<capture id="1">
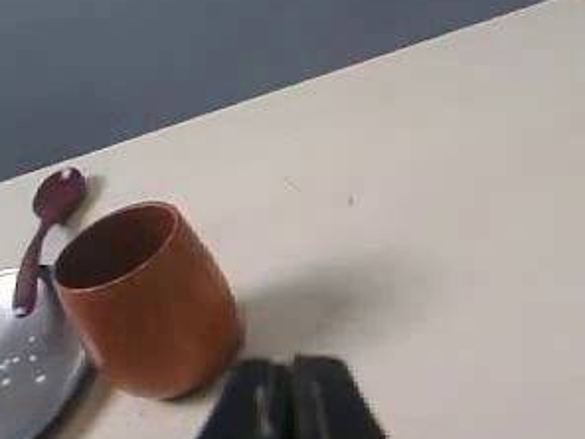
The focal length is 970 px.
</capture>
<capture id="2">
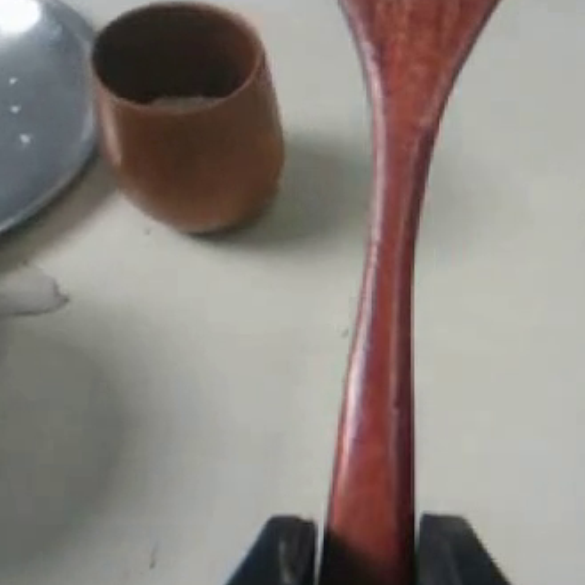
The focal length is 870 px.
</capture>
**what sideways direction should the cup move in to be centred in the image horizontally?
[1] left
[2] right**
2

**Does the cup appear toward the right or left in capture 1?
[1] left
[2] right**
1

